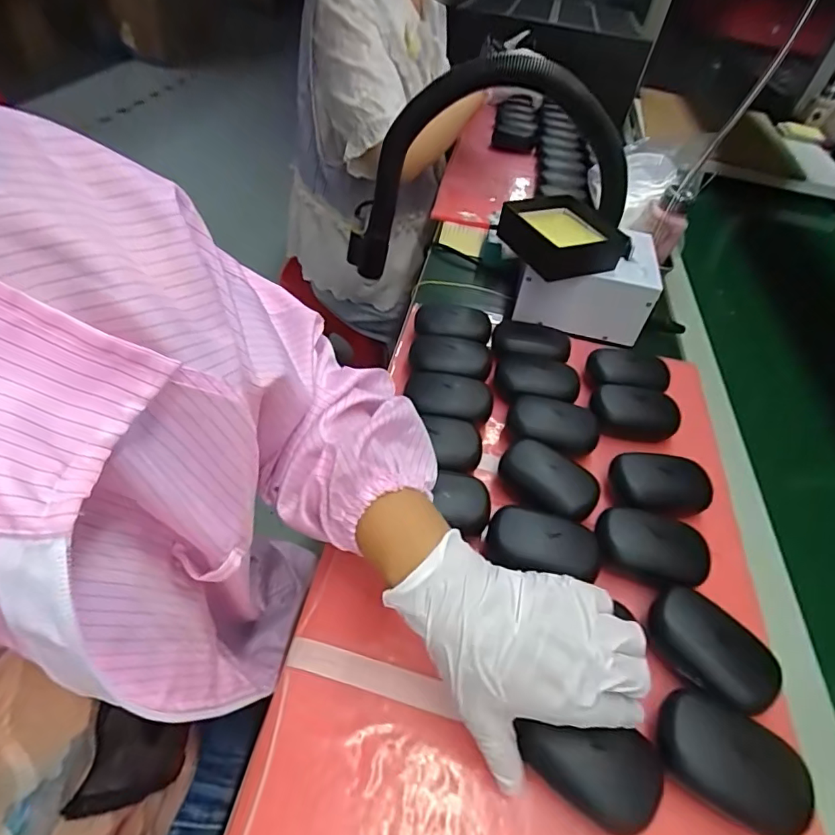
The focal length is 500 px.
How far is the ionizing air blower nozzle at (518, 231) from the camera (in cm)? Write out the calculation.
Opposite edges: (348, 245), (630, 243)
Physical size: about 32.8 cm
Apparent size = sqrt((630 - 348)^2 + (245 - 243)^2) = 282 px
Depth = focal length * physical size / apparent size = 500 * 32.8 / 282 = 58.2 cm
